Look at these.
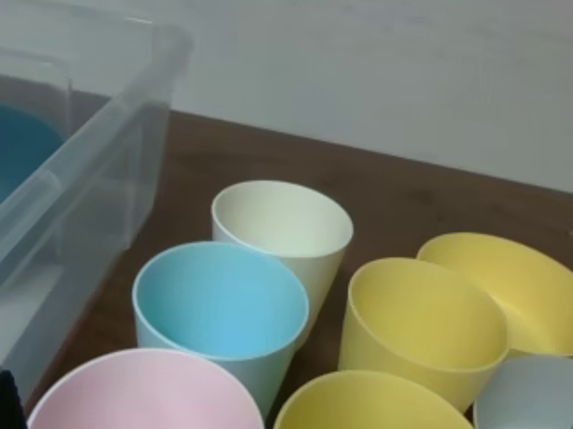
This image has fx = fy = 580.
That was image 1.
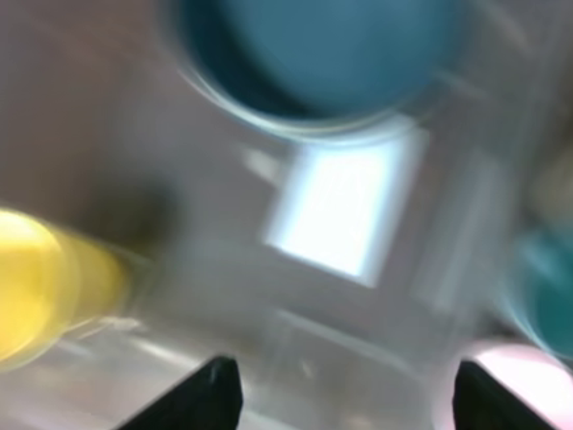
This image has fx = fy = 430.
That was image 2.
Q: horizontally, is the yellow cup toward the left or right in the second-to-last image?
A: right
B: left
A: A
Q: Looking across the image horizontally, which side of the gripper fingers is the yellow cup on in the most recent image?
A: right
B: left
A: B
